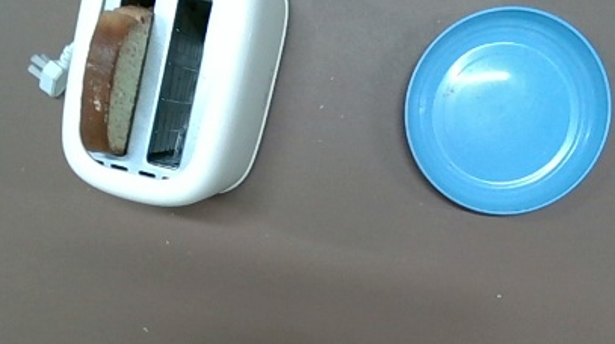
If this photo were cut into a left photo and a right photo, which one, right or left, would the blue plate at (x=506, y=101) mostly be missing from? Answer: Left.
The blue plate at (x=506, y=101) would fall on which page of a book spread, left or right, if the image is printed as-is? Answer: Right.
